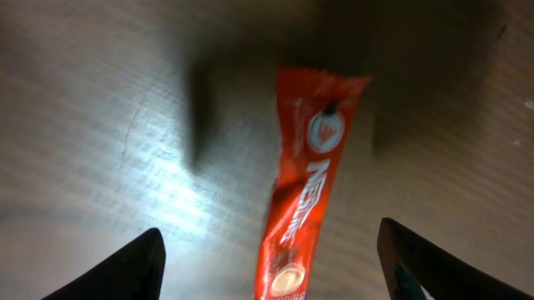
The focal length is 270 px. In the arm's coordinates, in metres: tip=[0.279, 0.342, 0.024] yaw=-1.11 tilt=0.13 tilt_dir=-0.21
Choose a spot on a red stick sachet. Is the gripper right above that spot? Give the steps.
Red stick sachet: pixel (304, 183)
Going straight down, the gripper lands at: (259, 200)
Offset right in the image ≈ 0.018 m
Offset up in the image ≈ 0.016 m
Image right, in the arm's axes = (cos(yaw), sin(yaw)) = (cos(-1.11), sin(-1.11)) = (0.445, -0.896)
Image up, in the arm's axes = (-sin(yaw), cos(yaw)) = (0.896, 0.445)
Move = offset right × image right + offset up × image up = 0.018 × (0.445, -0.896) + 0.016 × (0.896, 0.445) = (0.022, -0.009) m
Target = tip + move = (0.279, 0.342) + (0.022, -0.009) = (0.301, 0.333) m
Length of the move = √(0.022² + (-0.009)²) = 0.024 m
Lined up (within 0.02 m)? 0.024 ≥ 0.02, so no
